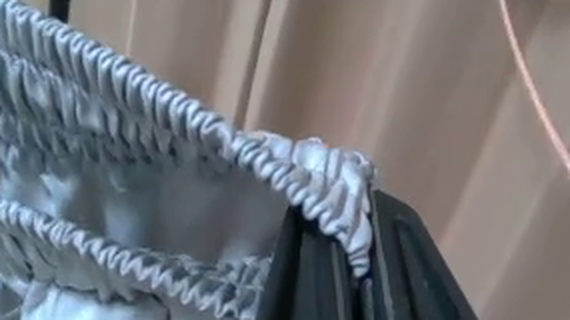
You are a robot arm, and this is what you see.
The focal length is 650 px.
Out of the point at (565, 213) and the point at (267, 43), closest to the camera is the point at (565, 213).
From where the picture was taken, the point at (485, 277) is about 0.67 m away.
The point at (213, 1) sits 0.76 m from the camera.
Going straight from the point at (565, 213) to the point at (549, 255) covers 0.05 m.
From the lens, the point at (387, 155) is about 0.69 m away.
Along the camera's viewing axis, the point at (515, 153) is 0.61 m out.
Measured from the camera, the point at (549, 255) is 0.62 m away.
